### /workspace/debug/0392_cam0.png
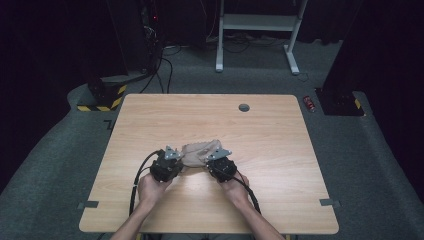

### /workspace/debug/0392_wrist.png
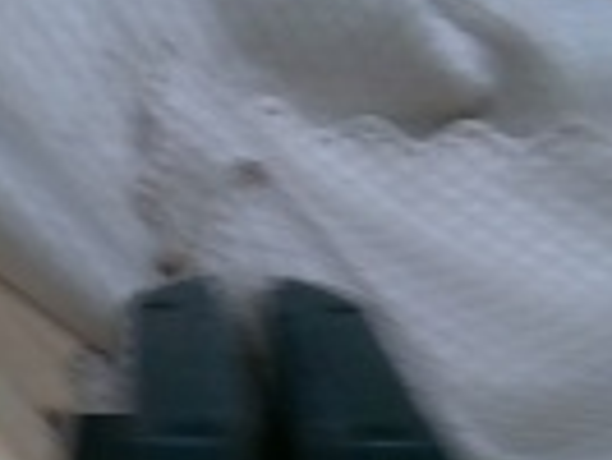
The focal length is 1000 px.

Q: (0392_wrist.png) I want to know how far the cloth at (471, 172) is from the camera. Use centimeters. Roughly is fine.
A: Roughly 13 cm.
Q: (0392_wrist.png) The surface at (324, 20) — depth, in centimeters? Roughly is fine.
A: Depth: 13 cm.
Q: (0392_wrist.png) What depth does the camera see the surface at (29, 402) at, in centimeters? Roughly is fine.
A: Looks like 13 cm.
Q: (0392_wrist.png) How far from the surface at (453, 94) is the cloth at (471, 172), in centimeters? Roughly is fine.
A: They're about 1 cm apart.
